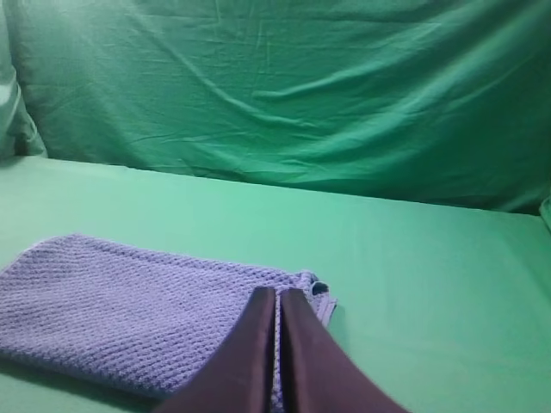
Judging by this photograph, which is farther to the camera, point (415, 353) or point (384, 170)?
point (384, 170)

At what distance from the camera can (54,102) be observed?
987 millimetres

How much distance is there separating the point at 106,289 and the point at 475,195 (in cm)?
61.8

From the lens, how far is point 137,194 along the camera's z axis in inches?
32.23

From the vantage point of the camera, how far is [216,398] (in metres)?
0.068

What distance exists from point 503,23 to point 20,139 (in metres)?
1.032

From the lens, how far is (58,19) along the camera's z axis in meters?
0.888

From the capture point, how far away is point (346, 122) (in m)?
0.780

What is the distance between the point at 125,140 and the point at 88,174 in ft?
0.356

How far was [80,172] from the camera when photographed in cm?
93.1

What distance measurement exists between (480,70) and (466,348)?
16.99 inches

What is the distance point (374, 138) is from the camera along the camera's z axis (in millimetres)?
767

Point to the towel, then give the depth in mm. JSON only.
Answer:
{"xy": [130, 301], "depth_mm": 500}

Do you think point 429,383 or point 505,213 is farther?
point 505,213

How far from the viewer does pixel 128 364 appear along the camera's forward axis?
1.348 ft

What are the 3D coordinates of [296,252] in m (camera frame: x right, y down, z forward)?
(0.031, 0.084, 0.624)

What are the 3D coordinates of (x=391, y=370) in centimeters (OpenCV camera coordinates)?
(11.6, 17.5, 42.9)

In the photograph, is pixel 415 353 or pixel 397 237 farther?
pixel 397 237
